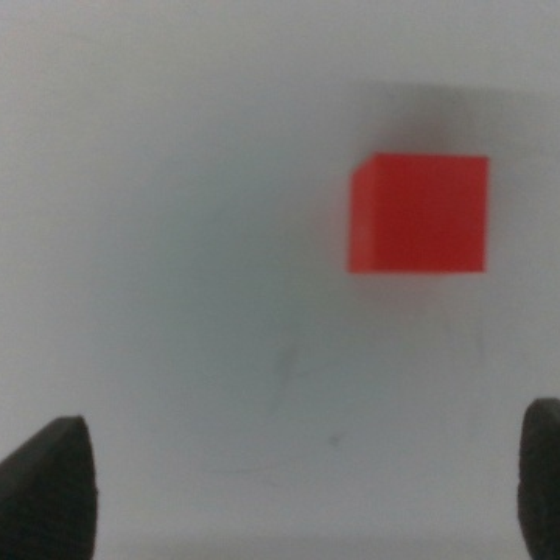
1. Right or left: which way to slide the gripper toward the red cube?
Right
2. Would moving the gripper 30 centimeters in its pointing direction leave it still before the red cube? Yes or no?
No
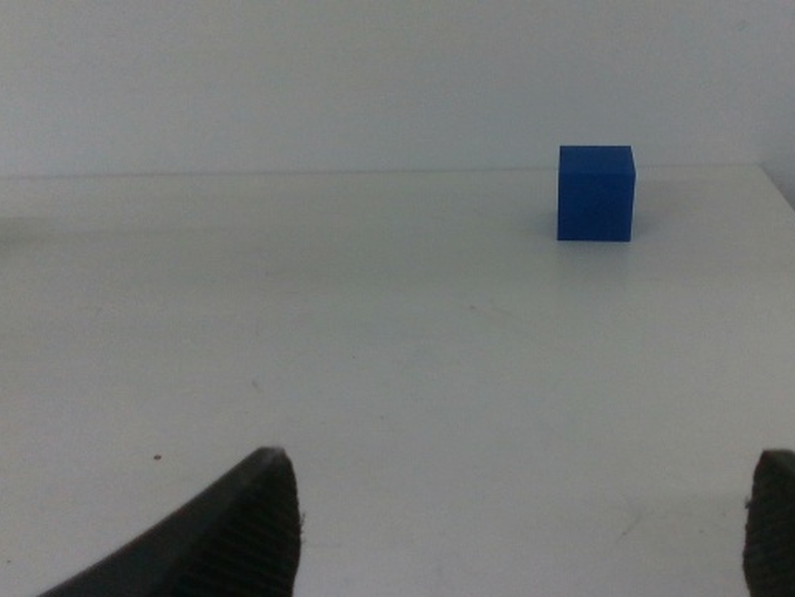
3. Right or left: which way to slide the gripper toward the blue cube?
Right
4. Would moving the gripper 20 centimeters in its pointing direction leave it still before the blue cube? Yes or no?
Yes
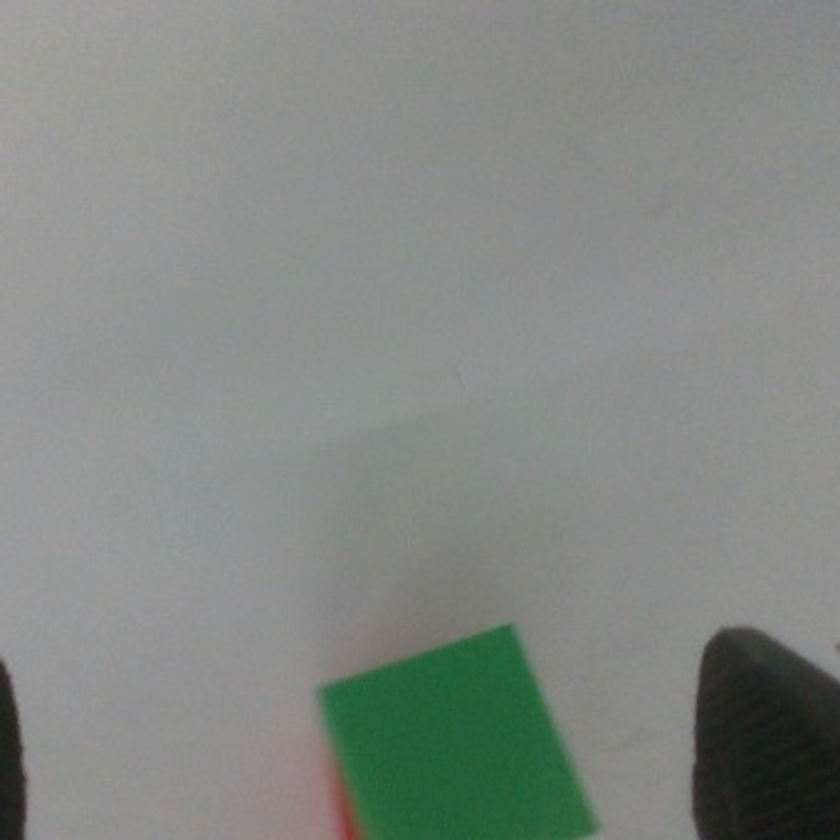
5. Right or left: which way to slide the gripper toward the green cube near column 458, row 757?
Right
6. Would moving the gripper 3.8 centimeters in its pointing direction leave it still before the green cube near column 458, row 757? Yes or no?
Yes
